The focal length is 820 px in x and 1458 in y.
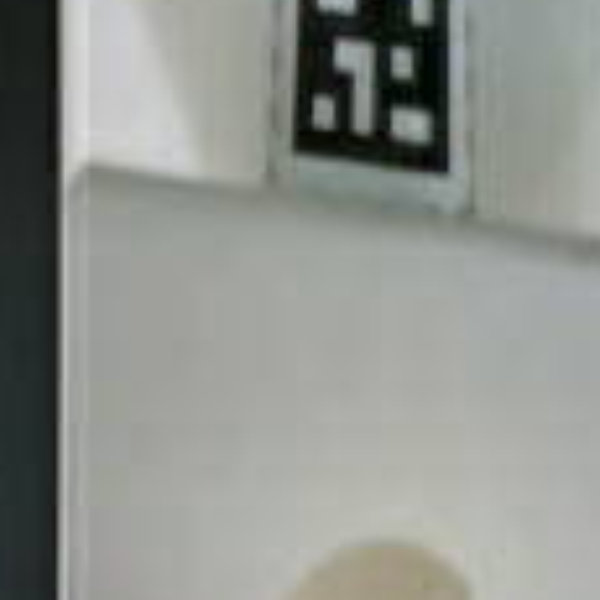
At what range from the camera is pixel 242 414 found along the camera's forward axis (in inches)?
2.77

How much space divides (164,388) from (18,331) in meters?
0.073

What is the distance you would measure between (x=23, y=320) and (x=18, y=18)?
2.7cm

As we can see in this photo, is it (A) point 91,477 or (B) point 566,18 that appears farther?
(B) point 566,18

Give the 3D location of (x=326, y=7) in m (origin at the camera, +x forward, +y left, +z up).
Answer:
(0.110, -0.003, 0.022)

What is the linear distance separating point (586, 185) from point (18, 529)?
9.8cm

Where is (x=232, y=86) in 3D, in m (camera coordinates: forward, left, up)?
(0.121, 0.010, 0.018)

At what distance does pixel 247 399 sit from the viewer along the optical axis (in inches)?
2.76

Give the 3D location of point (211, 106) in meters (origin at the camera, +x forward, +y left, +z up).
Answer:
(0.122, 0.013, 0.016)

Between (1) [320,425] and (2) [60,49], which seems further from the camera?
(2) [60,49]

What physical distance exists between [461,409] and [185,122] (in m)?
0.065

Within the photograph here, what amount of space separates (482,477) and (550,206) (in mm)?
62

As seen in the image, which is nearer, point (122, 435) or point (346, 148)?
point (122, 435)

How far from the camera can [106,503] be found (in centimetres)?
7.2

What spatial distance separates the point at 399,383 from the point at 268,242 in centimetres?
1.3

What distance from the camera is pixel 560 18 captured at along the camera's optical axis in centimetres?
12.2

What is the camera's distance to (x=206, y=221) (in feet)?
0.223

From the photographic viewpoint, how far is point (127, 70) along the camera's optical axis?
124mm

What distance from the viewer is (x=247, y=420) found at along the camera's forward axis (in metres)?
0.071

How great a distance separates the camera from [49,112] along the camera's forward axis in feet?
0.423

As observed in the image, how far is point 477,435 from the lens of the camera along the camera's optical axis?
7.0cm
